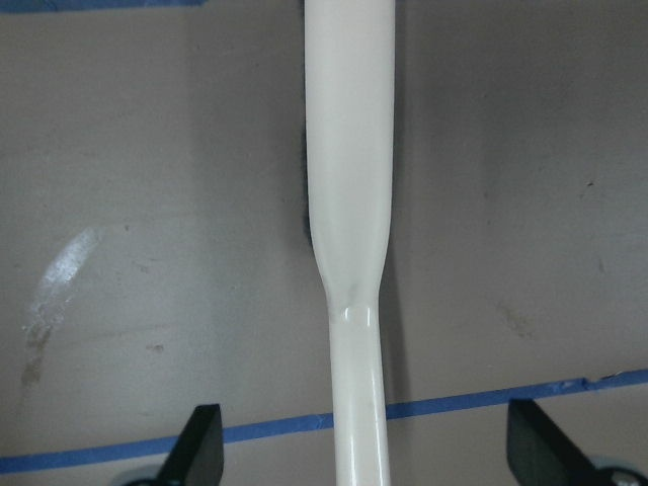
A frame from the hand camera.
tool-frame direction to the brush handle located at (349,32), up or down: up
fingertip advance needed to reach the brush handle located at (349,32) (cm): 5.5
